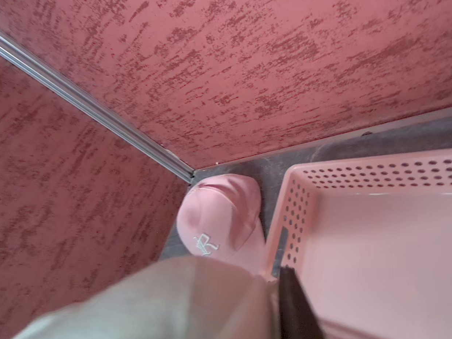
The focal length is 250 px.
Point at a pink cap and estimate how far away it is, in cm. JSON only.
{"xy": [220, 231], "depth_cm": 45.4}
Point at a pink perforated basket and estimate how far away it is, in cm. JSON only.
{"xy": [449, 253], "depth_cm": 28.8}
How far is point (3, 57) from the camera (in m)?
0.549
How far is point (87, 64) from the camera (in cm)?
55.2
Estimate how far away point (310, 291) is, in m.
0.367
